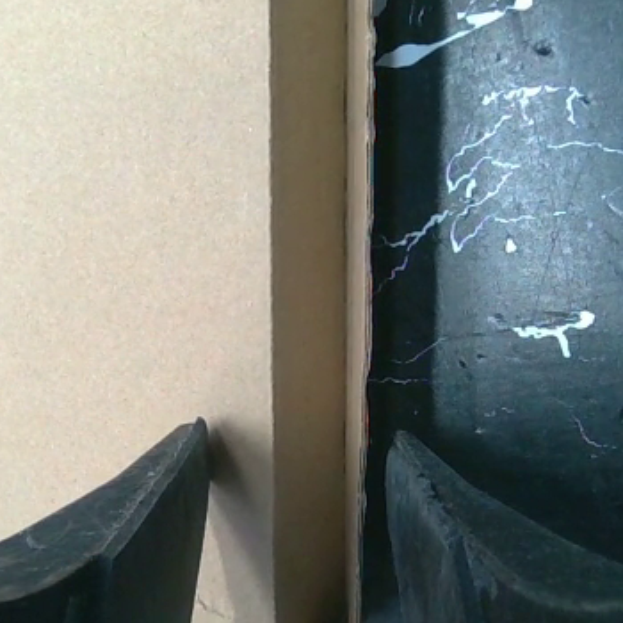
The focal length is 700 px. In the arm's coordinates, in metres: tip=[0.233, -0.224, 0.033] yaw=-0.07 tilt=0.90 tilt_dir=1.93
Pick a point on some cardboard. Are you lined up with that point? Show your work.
Cardboard: pixel (129, 143)
Spot straight below the gripper: (295, 449)
Gap right in the image ≈ -0.036 m
Gap up in the image ≈ 0.066 m
Image right, in the arm's axes = (cos(yaw), sin(yaw)) = (cos(-0.07), sin(-0.07)) = (0.998, -0.070)
Image up, in the arm's axes = (-sin(yaw), cos(yaw)) = (0.070, 0.998)
Move = gap right × image right + gap up × image up = -0.036 × (0.998, -0.070) + 0.066 × (0.070, 0.998) = (-0.031, 0.068) m
New position = tip + move = (0.233, -0.224) + (-0.031, 0.068) = (0.202, -0.156) m
Length of the move = √((-0.031)² + 0.068²) = 0.075 m
Lined up (within 0.02 m)? 0.075 ≥ 0.02, so no
